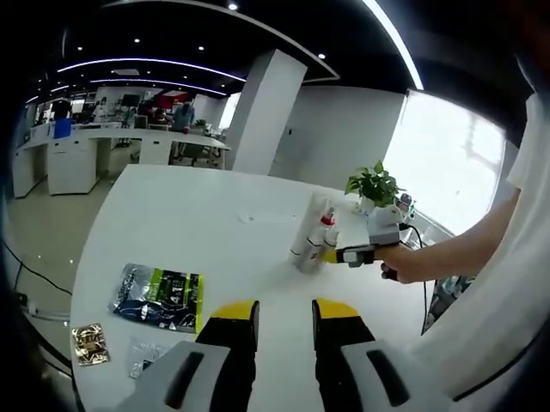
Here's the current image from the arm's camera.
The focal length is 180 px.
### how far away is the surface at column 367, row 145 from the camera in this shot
approx. 2427 mm

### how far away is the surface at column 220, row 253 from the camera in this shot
approx. 380 mm

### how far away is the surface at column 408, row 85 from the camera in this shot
approx. 1684 mm

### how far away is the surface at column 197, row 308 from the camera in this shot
approx. 237 mm

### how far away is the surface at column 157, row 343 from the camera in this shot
approx. 154 mm

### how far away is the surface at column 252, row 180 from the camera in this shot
approx. 1012 mm

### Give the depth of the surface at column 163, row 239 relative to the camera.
approx. 341 mm

